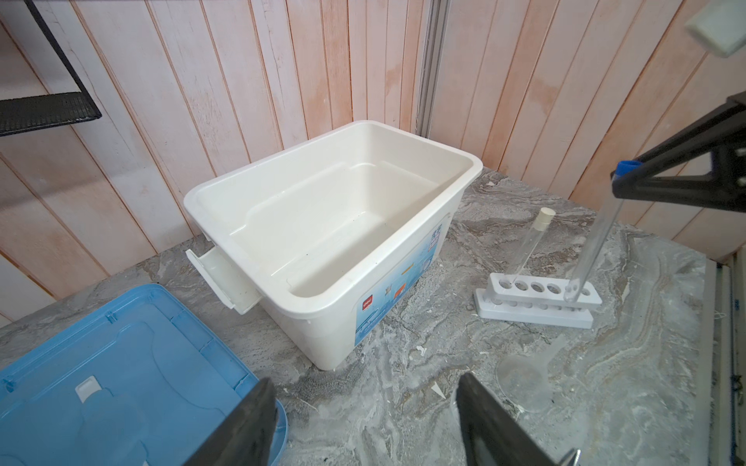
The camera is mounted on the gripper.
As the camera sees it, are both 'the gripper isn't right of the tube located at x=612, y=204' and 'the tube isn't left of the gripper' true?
yes
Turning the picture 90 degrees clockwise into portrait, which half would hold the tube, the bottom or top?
bottom
